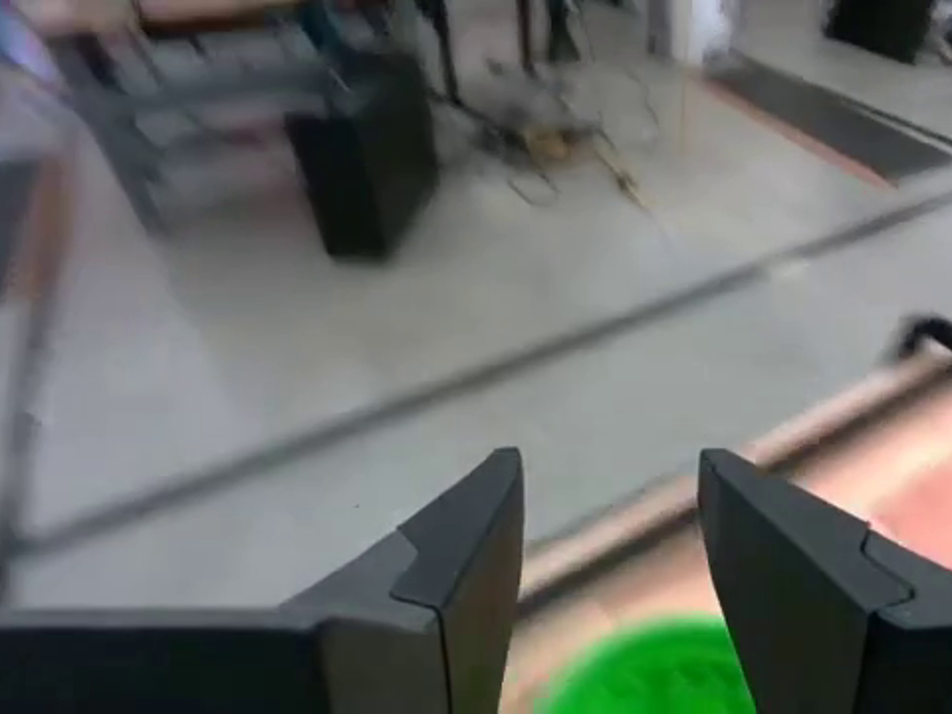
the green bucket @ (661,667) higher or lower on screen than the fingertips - Lower
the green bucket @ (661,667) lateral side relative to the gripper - Right
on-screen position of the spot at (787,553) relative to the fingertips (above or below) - Below
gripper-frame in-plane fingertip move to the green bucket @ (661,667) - Right: 4.2 centimetres, then down: 19.6 centimetres
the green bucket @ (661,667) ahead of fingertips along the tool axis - 15.2 centimetres
